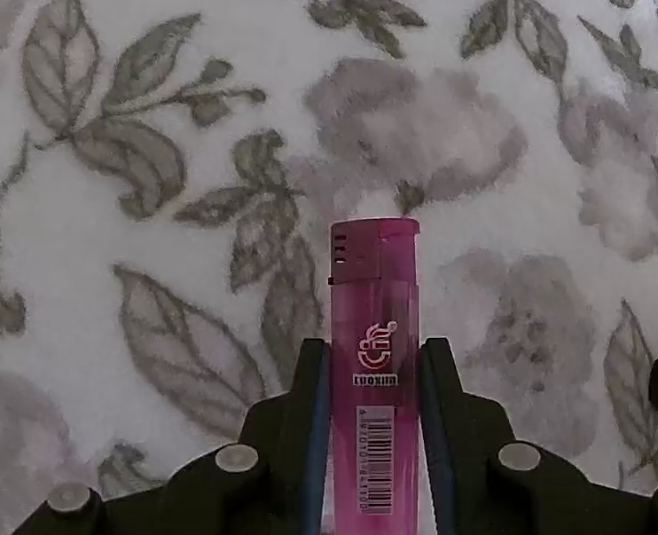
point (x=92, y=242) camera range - 138 millimeters
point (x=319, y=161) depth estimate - 152 millimeters
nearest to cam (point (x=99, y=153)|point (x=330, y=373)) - point (x=330, y=373)
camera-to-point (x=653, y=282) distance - 169 millimeters
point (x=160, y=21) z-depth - 147 millimeters
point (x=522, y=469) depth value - 73 millimeters
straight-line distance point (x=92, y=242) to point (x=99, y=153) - 25 millimeters
